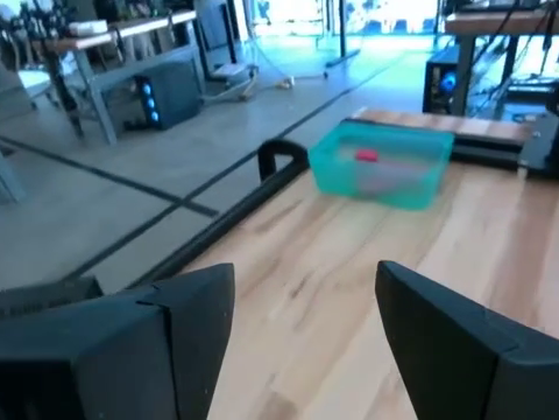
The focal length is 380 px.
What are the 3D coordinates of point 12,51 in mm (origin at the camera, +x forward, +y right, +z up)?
(3990, -2903, 1712)

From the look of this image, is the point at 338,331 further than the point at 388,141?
No

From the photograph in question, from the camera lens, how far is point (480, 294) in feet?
1.280

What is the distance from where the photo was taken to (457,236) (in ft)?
1.541

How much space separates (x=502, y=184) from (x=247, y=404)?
1.527ft

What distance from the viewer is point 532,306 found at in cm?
37.0

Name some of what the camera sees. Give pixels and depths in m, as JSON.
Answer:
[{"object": "teal bin", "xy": [382, 175], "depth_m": 0.528}]

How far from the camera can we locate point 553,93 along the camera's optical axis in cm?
53.0

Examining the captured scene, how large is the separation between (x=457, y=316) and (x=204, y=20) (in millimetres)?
5085

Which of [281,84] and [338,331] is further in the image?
[281,84]

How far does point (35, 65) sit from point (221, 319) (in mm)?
4743

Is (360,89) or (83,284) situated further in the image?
(360,89)

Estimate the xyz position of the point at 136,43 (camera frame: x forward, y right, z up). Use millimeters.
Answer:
(3545, -1359, 1577)

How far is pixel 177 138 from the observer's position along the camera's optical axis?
3359mm

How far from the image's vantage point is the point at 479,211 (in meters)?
0.505

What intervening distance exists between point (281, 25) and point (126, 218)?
4.027 m

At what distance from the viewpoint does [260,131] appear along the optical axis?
3245mm

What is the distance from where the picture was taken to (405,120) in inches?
31.02
